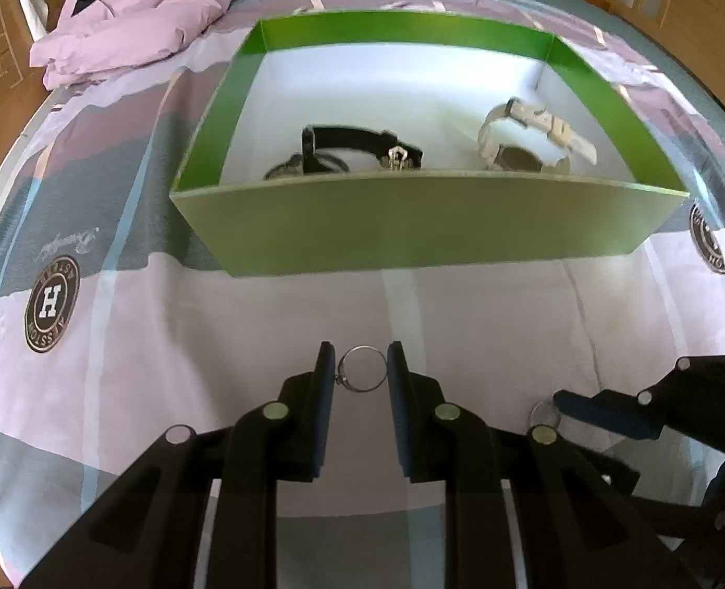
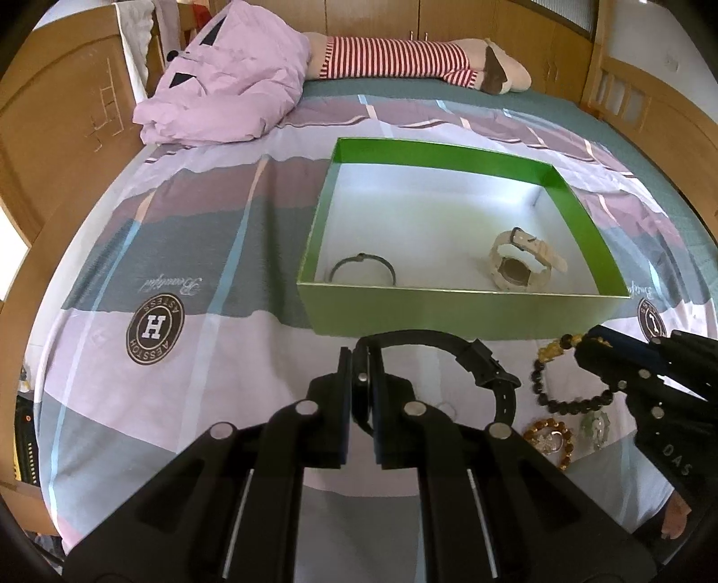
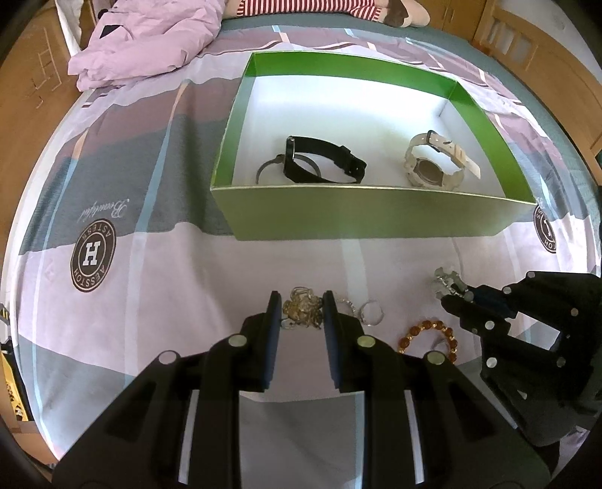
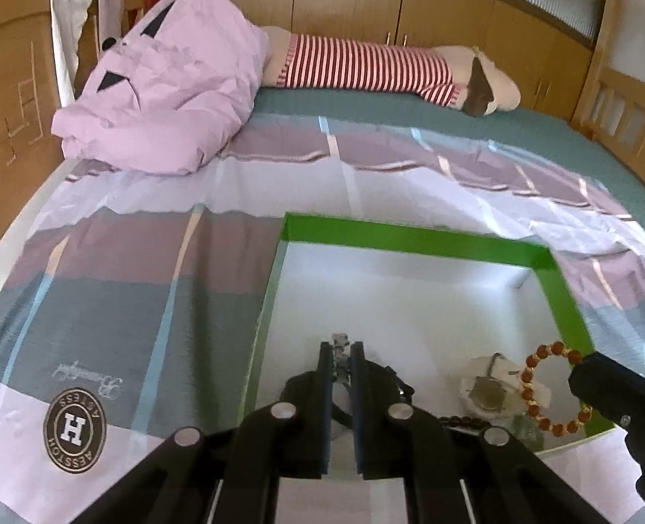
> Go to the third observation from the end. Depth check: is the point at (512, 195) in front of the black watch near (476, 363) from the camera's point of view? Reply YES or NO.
NO
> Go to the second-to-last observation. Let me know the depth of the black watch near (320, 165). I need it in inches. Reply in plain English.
Approximately 8.2 inches.
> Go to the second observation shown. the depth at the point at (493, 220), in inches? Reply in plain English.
I'd estimate 11.5 inches.
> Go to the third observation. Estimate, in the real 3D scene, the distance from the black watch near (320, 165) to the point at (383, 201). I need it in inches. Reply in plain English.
It's about 3.8 inches.
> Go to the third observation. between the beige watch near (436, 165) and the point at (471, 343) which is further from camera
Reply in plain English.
I think the beige watch near (436, 165).
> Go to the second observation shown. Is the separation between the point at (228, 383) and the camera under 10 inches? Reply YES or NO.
YES
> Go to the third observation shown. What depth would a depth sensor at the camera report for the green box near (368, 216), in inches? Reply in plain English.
Estimated at 5.8 inches.
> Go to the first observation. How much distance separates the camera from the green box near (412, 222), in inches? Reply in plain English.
That's 5.0 inches.
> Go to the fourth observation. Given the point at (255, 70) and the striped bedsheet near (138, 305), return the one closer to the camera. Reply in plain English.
I'd say the striped bedsheet near (138, 305).
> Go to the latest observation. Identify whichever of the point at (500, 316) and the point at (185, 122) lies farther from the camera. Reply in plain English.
The point at (185, 122) lies farther out.
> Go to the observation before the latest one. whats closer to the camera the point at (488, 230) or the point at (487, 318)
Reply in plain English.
The point at (487, 318) is nearer.
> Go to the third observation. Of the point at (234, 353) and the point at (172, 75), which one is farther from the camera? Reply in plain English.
The point at (172, 75) is farther.
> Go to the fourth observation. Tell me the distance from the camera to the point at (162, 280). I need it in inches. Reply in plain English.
Around 11.4 inches.
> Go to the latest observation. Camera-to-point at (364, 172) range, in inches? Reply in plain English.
Maybe 17.6 inches.
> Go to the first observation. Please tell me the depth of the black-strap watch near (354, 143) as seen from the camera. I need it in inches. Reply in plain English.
About 7.5 inches.
